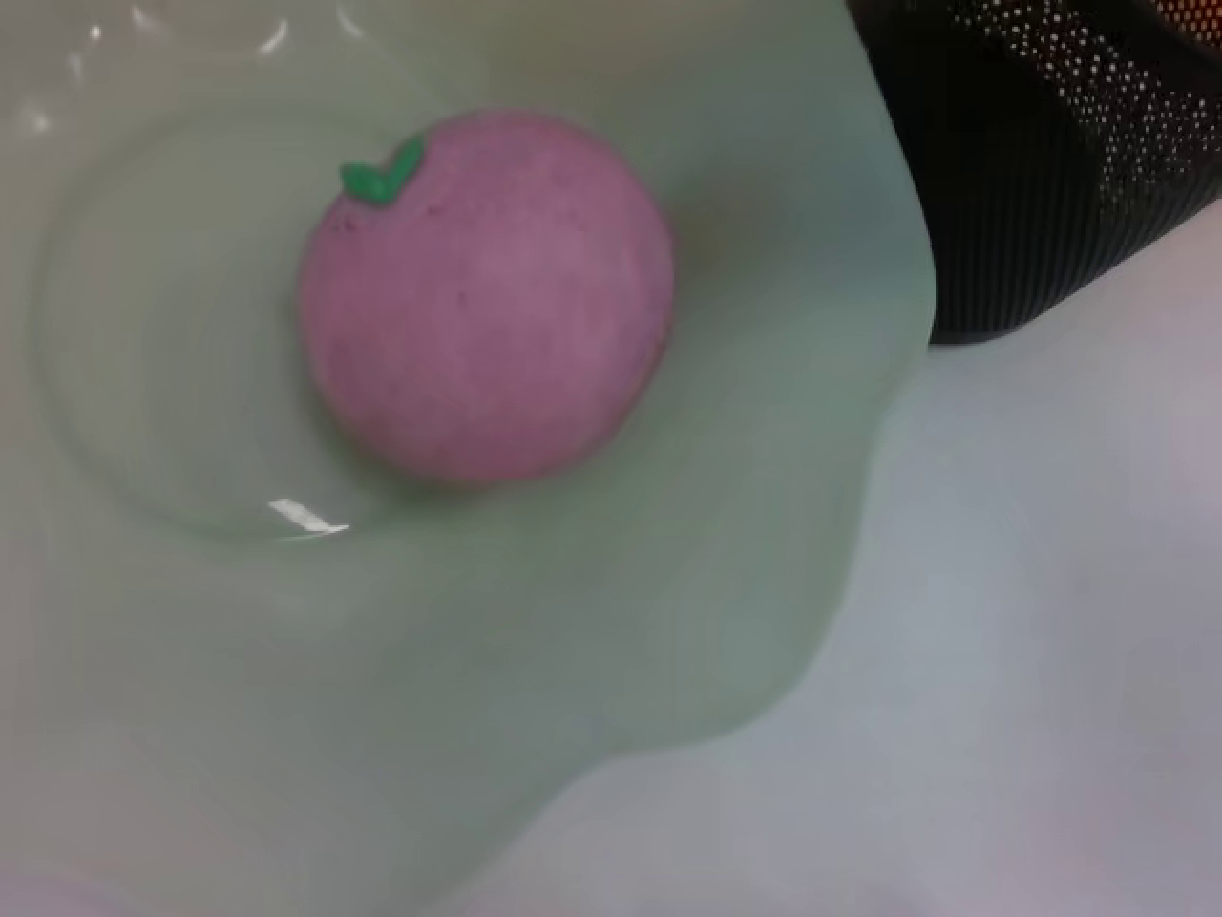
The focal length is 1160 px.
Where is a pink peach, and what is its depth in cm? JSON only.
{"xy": [487, 287], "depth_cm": 18.2}
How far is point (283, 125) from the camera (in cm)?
24.1
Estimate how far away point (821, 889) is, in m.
0.224
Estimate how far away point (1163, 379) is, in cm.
27.4
